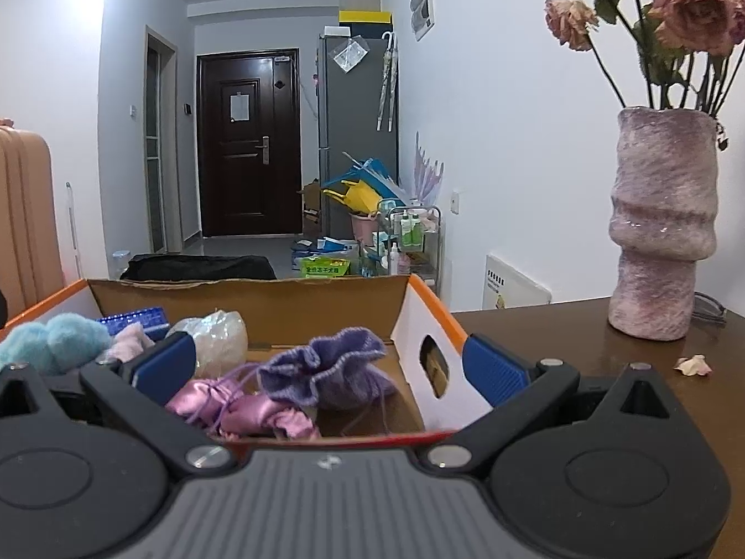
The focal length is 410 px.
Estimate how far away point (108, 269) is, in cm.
241.6
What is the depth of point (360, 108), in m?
2.750
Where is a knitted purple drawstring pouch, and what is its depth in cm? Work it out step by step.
Pixel: (331, 372)
Edges: (266, 393), (370, 362)
Size in pixels = sqrt((370 - 266)^2 + (393 - 362)^2) = 109 px
Physical size: about 5.3 cm
Depth = focal length * physical size / size in pixels = 410 * 5.3 / 109 = 19.9 cm
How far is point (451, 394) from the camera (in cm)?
22.9
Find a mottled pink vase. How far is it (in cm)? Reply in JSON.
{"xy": [666, 180], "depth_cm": 29.3}
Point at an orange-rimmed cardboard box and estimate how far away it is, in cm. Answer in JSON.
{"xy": [423, 337], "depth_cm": 30.0}
